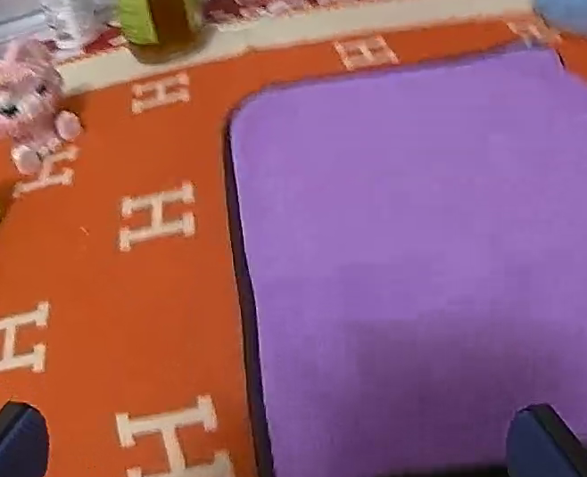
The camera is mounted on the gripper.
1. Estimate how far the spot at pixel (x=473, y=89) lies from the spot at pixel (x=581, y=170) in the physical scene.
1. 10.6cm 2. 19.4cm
1
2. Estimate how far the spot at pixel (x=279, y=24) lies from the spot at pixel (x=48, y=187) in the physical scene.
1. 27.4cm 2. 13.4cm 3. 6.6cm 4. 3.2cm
1
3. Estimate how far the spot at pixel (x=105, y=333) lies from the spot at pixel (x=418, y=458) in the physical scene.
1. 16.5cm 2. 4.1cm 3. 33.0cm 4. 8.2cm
1
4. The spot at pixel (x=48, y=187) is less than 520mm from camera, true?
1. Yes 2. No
1
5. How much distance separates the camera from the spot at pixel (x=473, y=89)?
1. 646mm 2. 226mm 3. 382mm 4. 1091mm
3
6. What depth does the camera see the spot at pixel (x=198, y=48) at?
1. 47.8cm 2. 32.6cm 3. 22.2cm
1
